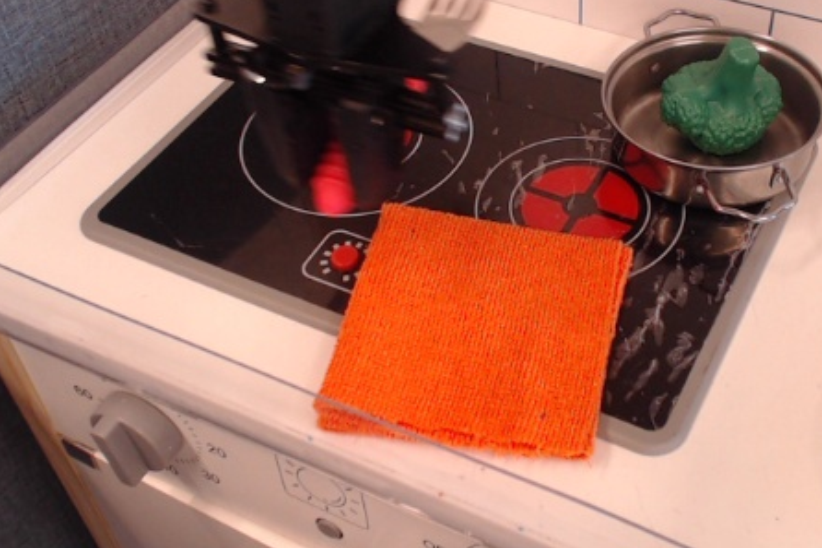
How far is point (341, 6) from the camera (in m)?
0.362
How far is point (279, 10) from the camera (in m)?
0.366
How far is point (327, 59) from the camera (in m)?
0.372
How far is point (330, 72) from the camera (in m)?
0.395
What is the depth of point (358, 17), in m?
0.374
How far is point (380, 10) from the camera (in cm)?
38.7
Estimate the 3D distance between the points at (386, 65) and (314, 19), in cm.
2.7
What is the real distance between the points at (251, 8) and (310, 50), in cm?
3.6
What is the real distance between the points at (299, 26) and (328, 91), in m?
0.031
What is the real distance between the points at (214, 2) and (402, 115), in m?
0.079
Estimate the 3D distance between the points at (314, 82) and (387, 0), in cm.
3.8
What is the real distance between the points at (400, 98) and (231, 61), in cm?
6.7
